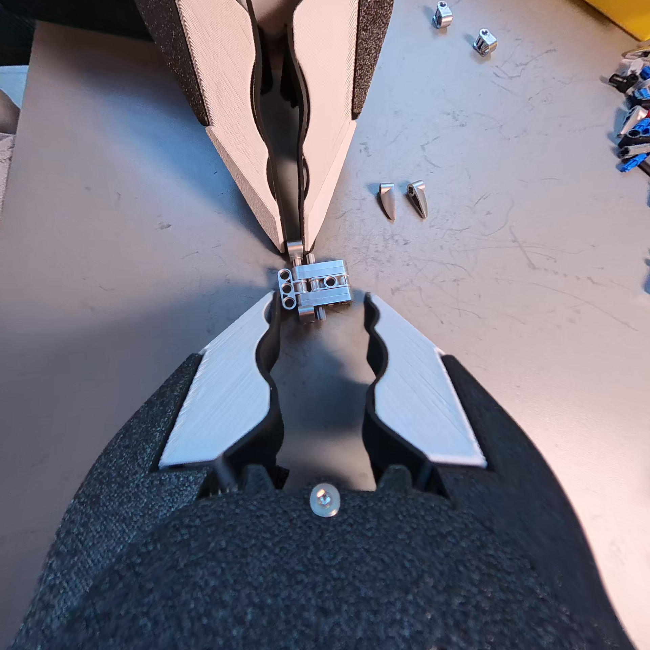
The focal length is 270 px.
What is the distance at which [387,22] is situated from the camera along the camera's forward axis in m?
0.10

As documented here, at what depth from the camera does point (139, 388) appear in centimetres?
14.0

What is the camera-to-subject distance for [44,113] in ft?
0.56

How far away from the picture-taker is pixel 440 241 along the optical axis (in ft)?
0.55

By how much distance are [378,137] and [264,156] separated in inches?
3.85

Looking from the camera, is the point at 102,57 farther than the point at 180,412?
Yes

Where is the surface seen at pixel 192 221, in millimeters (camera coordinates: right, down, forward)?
(-78, -61, 160)

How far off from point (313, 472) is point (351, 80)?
0.18 m

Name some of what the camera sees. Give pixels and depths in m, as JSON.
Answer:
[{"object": "short three-hole beam", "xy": [287, 288], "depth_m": 0.150}]

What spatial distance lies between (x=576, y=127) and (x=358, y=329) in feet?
0.70

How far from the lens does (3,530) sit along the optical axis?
124mm

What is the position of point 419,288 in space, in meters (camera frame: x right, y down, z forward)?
(0.056, -0.022, 0.160)

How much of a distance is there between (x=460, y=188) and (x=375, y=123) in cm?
7.1

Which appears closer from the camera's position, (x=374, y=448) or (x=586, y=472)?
(x=374, y=448)

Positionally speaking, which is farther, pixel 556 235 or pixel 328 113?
pixel 556 235

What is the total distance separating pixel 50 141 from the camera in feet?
0.54

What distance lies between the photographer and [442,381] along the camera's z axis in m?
0.08

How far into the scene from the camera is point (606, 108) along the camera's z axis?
19.5 centimetres
